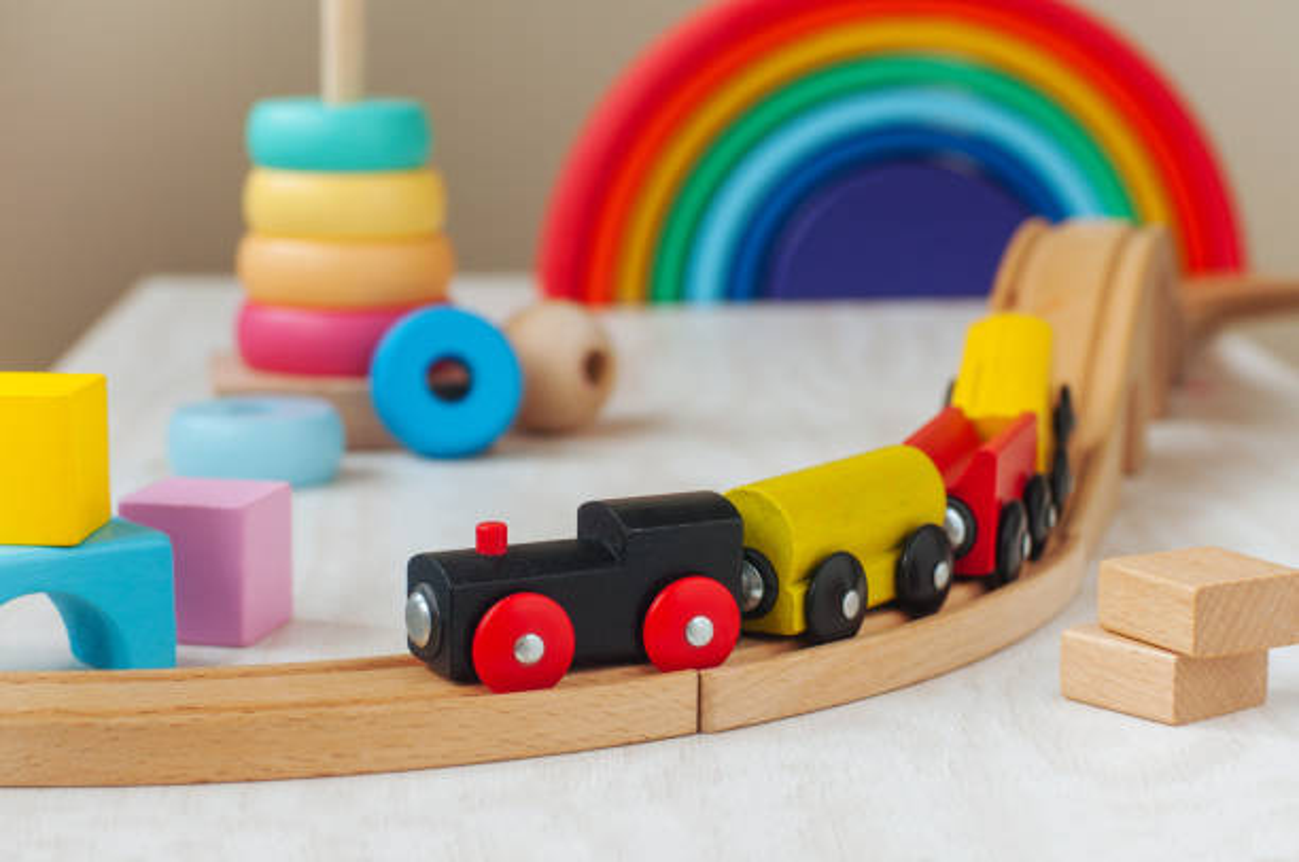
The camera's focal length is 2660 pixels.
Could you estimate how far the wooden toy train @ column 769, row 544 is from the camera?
712 mm.
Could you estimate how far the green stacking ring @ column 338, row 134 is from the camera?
990 mm.
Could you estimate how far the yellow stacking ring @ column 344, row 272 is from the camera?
996 mm.
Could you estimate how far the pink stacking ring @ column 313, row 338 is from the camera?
1002 mm.
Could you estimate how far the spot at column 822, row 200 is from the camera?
1275 mm.
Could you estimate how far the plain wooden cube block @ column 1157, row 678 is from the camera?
708 mm.
